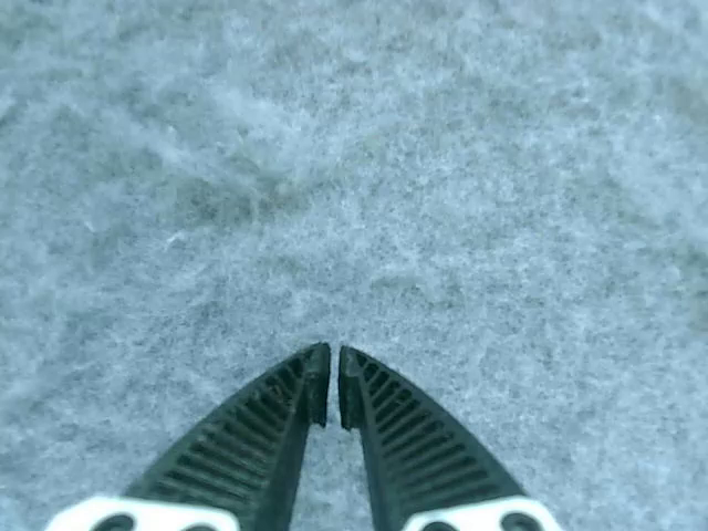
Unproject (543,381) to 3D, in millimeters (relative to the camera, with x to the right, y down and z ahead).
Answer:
(47, 30, 132)

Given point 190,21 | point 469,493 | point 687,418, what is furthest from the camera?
point 190,21

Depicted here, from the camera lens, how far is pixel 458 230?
0.454 ft

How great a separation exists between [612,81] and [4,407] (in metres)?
0.19

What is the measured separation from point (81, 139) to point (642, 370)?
0.17m

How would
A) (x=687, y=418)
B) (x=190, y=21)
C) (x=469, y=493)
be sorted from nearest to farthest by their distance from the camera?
(x=469, y=493) → (x=687, y=418) → (x=190, y=21)

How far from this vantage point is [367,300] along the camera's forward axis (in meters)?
0.14

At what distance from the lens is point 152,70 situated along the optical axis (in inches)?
5.84

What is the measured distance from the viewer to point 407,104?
144 millimetres

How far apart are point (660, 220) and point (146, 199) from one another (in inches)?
5.65

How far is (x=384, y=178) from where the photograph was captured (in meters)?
0.14

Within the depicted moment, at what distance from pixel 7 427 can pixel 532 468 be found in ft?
0.46

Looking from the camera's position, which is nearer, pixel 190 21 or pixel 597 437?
pixel 597 437

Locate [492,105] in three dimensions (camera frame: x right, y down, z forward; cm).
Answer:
(3.6, -4.6, 14.3)

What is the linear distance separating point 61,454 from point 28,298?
44 millimetres

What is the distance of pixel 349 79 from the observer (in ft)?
0.48

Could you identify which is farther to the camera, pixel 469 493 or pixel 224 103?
pixel 224 103

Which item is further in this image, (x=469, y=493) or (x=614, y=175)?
(x=614, y=175)

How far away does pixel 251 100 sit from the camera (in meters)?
0.15

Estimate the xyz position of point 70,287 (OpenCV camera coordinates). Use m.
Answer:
(-0.083, 0.006, 0.140)

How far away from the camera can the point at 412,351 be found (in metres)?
0.13

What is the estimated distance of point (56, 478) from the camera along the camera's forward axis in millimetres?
132

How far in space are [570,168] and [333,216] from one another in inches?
2.66
